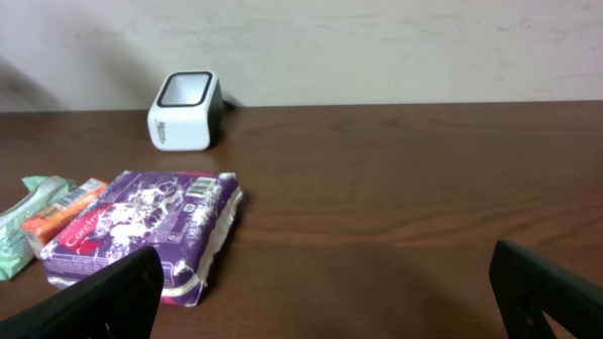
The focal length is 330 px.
### left or right of the jaws: the small orange packet
Left

### Depth estimate for the small orange packet, please. [cm]
28.7 cm

